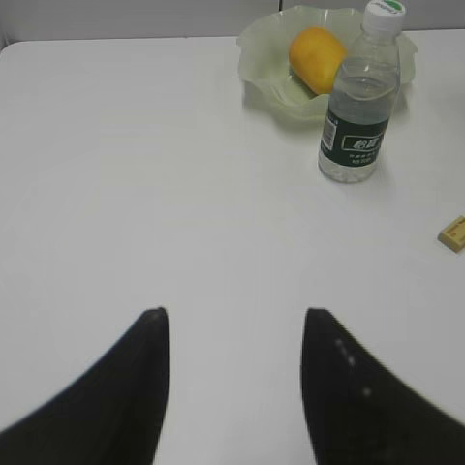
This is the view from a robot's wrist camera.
Query: Please state the horizontal and vertical adjustment that aligns the gripper's axis with the bottle.
[A] left by 118 mm / down by 33 mm [B] right by 118 mm / down by 33 mm [C] left by 118 mm / up by 33 mm [D] right by 118 mm / up by 33 mm
Result: [D] right by 118 mm / up by 33 mm
Query: My fingers vs the yellow eraser: how far apart, left to right?
[A] right by 209 mm [B] left by 209 mm
Result: [A] right by 209 mm
Query: How much distance separates the camera from the yellow eraser?
[A] 431 mm [B] 200 mm
Result: [A] 431 mm
Query: The bottle: still ahead of the fingertips after they advance 200 mm in the direction they face?
[A] Yes [B] No
Result: [A] Yes
